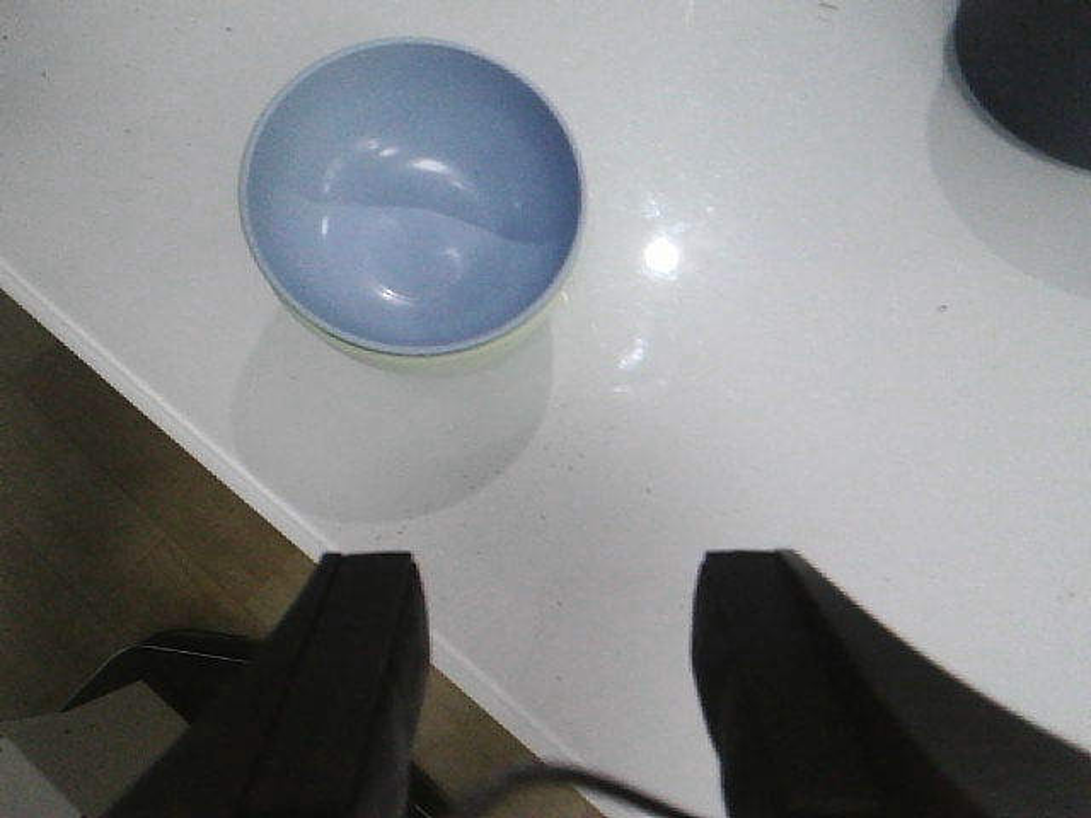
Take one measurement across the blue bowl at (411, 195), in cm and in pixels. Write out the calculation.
Actual size ≈ 13.4 cm
Edge pixels: (241, 197), (580, 197)
Size in the image = 580 - 241 = 339 px
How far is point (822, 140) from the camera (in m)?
0.446
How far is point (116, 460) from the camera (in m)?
1.239
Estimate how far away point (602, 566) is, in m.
0.355
